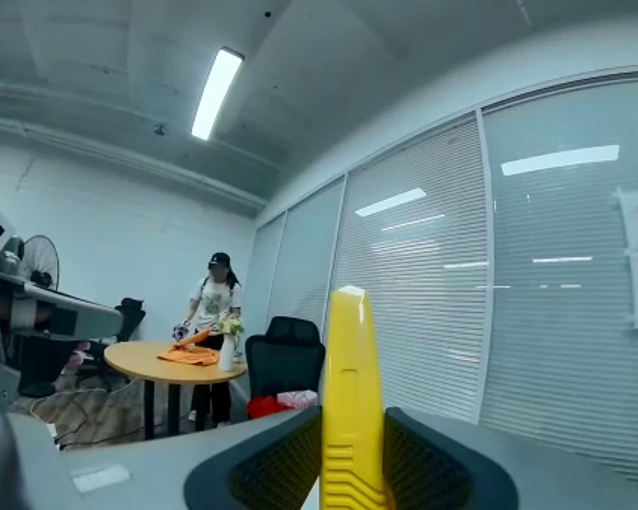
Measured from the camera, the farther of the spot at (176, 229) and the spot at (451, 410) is the spot at (176, 229).
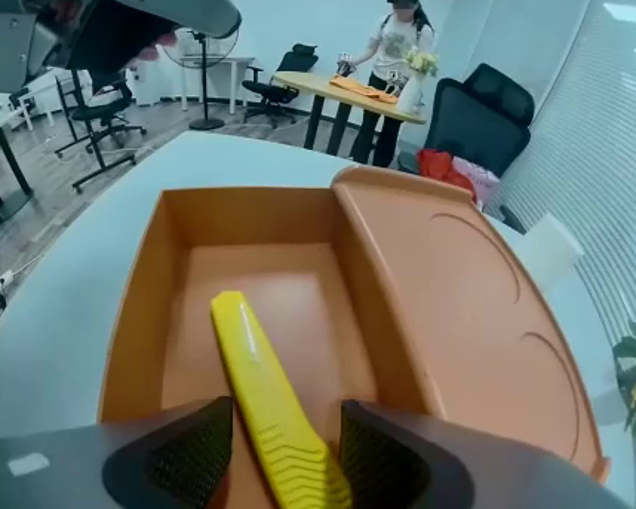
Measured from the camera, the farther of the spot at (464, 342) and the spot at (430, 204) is the spot at (430, 204).
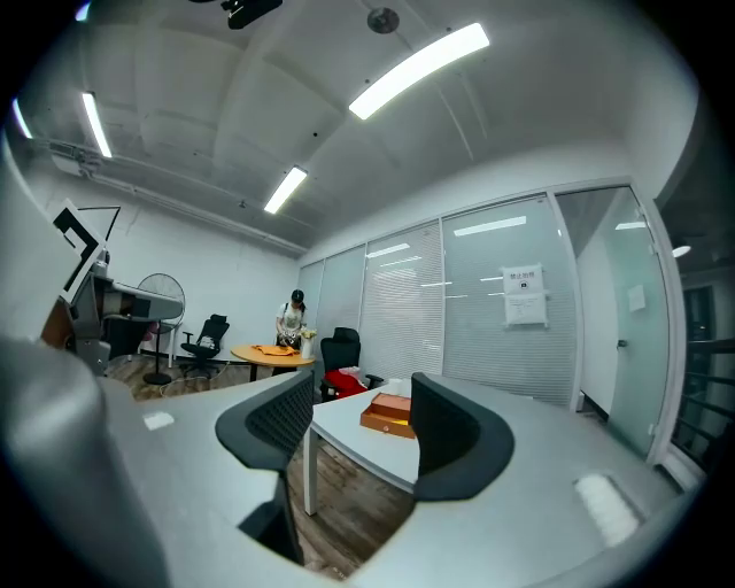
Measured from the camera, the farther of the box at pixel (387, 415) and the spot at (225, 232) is the spot at (225, 232).
